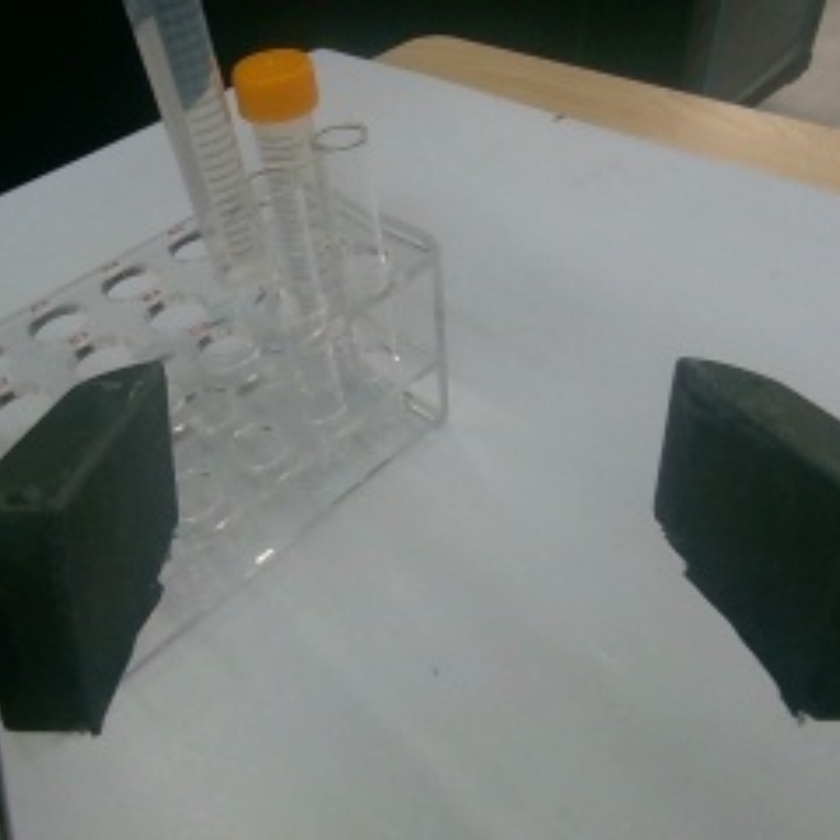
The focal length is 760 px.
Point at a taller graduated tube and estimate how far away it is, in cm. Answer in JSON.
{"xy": [180, 43], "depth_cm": 17.5}
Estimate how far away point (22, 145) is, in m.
0.641
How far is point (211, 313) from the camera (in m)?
0.207
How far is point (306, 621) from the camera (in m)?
0.216
